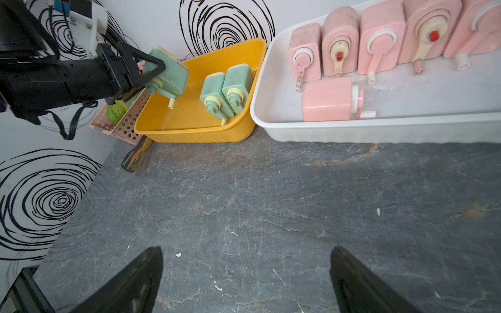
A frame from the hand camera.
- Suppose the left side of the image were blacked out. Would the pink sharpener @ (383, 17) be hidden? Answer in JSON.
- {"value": "no"}
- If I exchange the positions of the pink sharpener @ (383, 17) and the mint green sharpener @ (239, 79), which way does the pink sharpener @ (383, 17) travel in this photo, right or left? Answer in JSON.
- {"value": "left"}
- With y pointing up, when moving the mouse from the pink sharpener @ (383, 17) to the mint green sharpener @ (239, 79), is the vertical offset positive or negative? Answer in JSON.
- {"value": "negative"}
